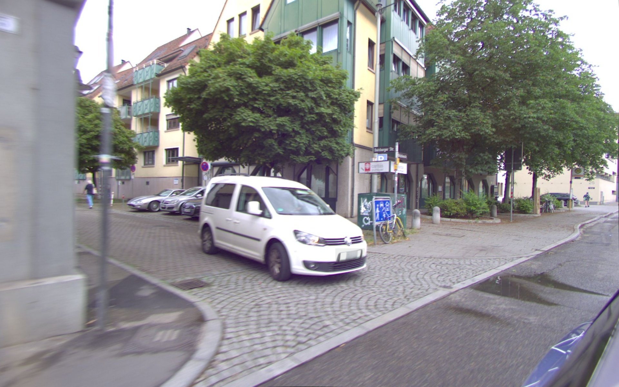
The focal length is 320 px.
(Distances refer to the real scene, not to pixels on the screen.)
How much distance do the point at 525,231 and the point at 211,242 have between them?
37.4ft

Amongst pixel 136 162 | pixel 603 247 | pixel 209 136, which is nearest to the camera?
pixel 603 247

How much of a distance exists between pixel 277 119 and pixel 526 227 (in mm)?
10914

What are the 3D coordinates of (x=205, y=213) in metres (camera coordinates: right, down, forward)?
(-2.35, 0.52, 7.50)

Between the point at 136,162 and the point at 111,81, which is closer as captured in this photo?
the point at 111,81

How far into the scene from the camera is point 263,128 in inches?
414

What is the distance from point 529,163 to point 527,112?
5.08 meters

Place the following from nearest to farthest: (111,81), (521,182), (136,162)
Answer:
1. (111,81)
2. (136,162)
3. (521,182)

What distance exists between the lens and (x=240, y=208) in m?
6.45

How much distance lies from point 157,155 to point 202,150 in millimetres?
16935

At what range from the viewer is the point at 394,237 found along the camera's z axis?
9.64 metres

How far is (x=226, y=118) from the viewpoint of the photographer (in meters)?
12.5

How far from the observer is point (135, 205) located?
57.0 ft

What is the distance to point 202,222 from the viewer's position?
7.56 metres

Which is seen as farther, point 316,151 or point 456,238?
point 316,151

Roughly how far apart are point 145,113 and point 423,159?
23.3m

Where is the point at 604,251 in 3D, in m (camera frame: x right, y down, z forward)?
(7.96, 1.58, 8.51)

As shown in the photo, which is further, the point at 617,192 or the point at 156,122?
the point at 617,192

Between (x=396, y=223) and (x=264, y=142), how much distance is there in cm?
507

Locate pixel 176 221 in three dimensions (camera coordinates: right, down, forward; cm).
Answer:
(-568, 133, 1415)

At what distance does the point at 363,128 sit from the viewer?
16.5 metres

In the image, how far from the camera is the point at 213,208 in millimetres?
7221

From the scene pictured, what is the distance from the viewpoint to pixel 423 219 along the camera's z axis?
589 inches
